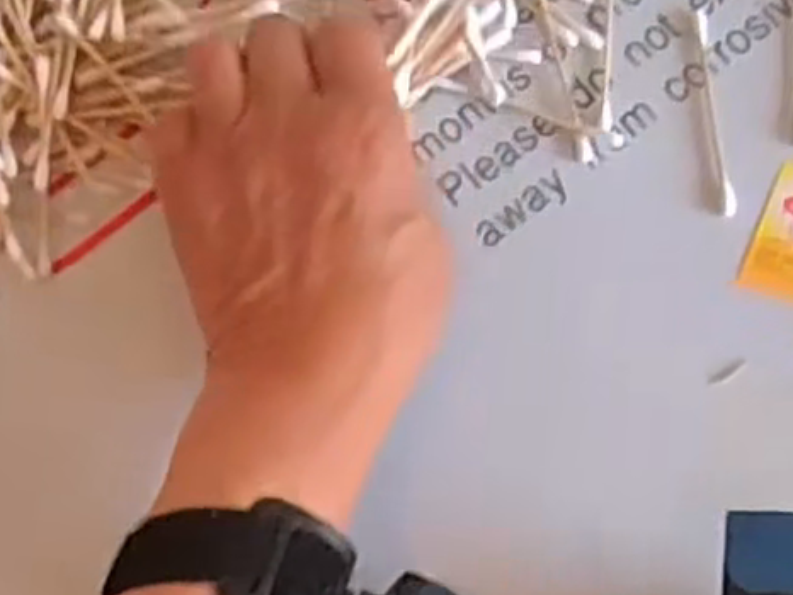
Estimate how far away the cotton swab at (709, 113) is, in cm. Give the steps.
Edges: (691, 8), (725, 220)
Actual size: about 7.1 cm
Size in pixels = sqrt((725 - 691)^2 + (220 - 8)^2) = 215 px
Focal length: about 1190 px
Depth = focal length * actual size / size in pixels = 1190 * 7.1 / 215 = 39.3 cm
